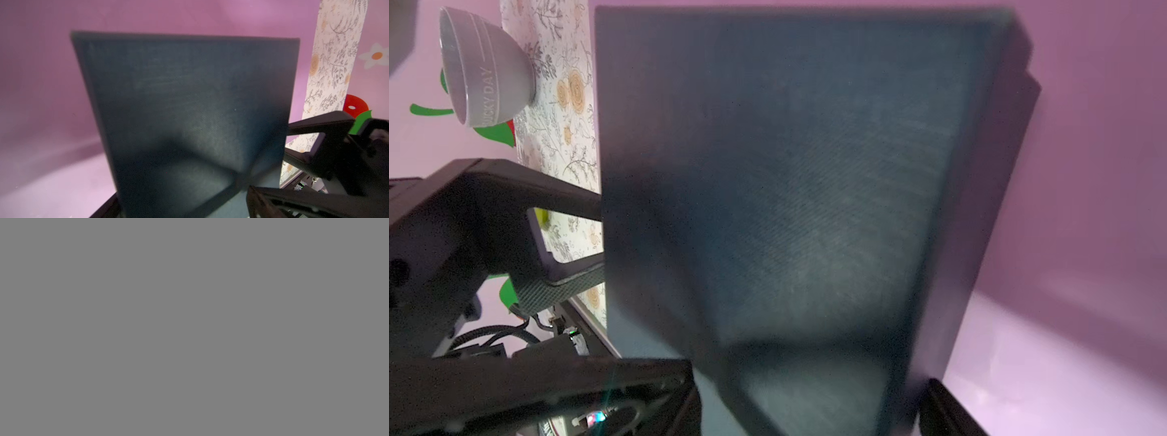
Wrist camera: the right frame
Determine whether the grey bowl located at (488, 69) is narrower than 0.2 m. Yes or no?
yes
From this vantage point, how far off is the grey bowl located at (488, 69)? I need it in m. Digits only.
0.346
